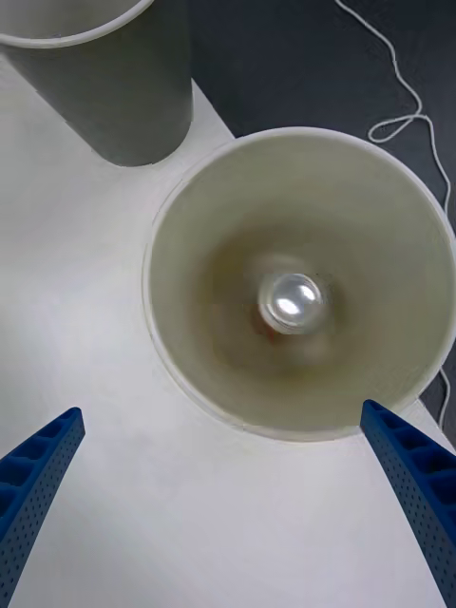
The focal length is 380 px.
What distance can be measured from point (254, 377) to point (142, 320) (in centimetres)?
20.9

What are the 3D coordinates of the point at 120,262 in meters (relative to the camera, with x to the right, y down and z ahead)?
(-0.138, -0.059, 0.496)

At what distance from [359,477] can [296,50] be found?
133.5cm

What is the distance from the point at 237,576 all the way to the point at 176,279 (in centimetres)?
36.6

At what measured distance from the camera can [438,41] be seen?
126.9 cm

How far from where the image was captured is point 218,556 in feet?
1.43

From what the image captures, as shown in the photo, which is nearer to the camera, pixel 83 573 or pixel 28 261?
pixel 83 573

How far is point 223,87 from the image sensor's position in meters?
1.20

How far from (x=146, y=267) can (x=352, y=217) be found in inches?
6.94

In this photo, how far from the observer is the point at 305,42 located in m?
1.25

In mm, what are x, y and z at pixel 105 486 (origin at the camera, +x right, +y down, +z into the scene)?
(-144, 219, 451)

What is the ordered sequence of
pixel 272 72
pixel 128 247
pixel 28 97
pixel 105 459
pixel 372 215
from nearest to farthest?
pixel 372 215 → pixel 105 459 → pixel 128 247 → pixel 28 97 → pixel 272 72

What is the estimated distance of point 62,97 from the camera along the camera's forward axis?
35.1cm

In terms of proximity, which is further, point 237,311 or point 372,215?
point 237,311

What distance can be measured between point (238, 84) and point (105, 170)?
2.957ft

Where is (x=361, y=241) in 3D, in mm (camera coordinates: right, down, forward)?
(120, -57, 327)

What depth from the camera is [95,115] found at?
15.00 inches

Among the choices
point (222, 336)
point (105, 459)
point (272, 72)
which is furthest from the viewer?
point (272, 72)

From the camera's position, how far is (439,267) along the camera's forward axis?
25.3 cm

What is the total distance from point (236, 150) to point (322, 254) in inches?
6.79

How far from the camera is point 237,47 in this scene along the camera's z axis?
123.2 centimetres

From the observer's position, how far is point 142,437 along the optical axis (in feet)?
1.51

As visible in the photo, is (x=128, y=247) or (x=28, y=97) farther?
(x=28, y=97)
